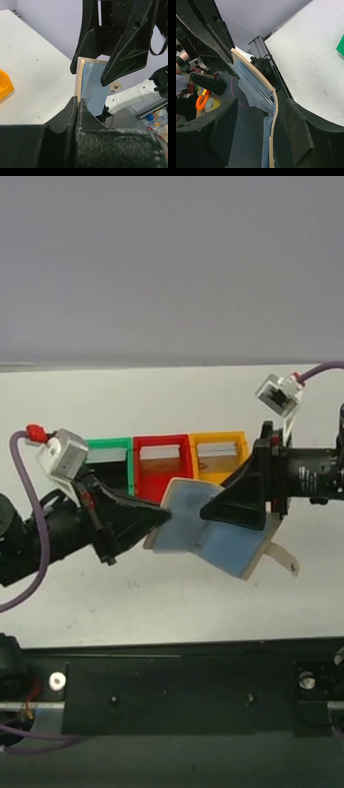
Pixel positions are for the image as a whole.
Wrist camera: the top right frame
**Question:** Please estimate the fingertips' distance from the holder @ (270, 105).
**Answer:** The distance from the fingertips to the holder @ (270, 105) is 1.9 centimetres.

